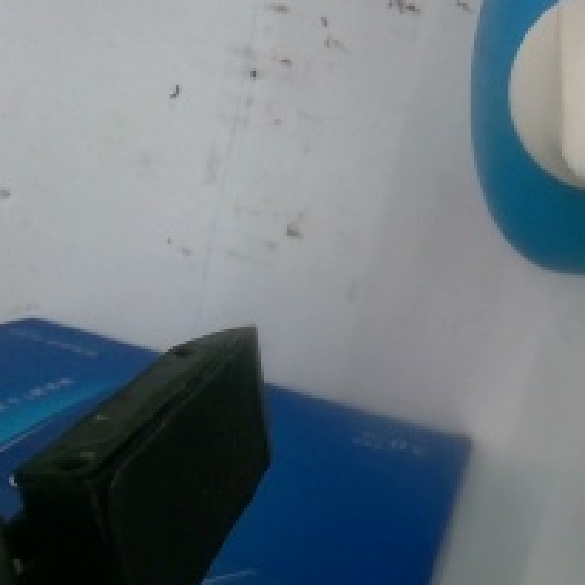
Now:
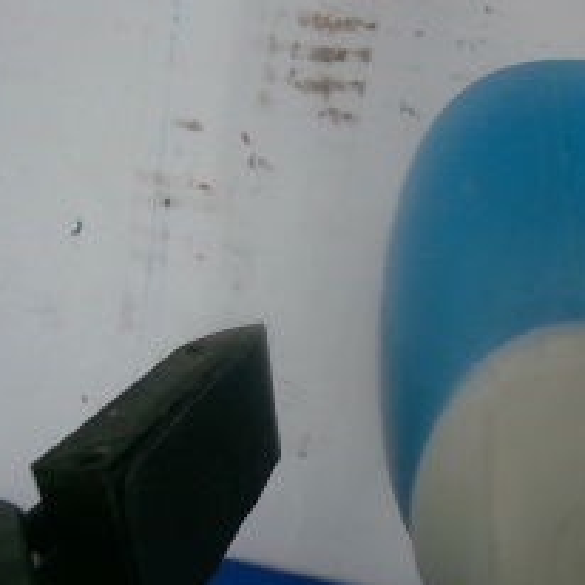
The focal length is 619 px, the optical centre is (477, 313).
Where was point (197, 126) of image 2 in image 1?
[284, 9]
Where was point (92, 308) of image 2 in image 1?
[182, 162]
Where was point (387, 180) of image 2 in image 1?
[440, 64]
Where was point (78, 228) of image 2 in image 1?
[175, 92]
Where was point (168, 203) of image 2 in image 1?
[254, 74]
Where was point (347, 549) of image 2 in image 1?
[382, 383]
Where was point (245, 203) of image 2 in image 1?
[320, 77]
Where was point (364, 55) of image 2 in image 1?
out of view
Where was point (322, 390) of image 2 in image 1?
[371, 242]
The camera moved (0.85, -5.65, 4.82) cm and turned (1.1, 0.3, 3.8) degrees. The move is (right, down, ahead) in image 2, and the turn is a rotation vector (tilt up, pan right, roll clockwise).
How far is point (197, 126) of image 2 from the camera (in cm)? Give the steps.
Same point in image 1: (284, 9)
Lens distortion: small
Without the rotation = (284, 9) rotated by (-1.1, -0.3, -3.8) degrees = (263, 37)
Disparity in y = 37 - 126 = -89 px
Pixels from centre = 37 - 313 = -276 px
Depth = (focal length * move down - pixels from centre * move ahead) / disparity = (619 * (-5.65) - (-276) * 4.82) / (-89) = (-3497.35 - (-1330.32)) / (-89) = -2167.03 / (-89) = 24.3 cm
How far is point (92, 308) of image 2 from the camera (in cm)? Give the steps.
Same point in image 1: (182, 162)
Lens distortion: small
Without the rotation = (182, 162) rotated by (-1.1, -0.3, -3.8) degrees = (170, 194)
Disparity in y = 194 - 308 = -114 px
Pixels from centre = 194 - 313 = -119 px
Depth = (focal length * move down - pixels from centre * move ahead) / disparity = (619 * (-5.65) - (-119) * 4.82) / (-114) = (-3497.35 - (-573.58)) / (-114) = -2923.77 / (-114) = 25.6 cm
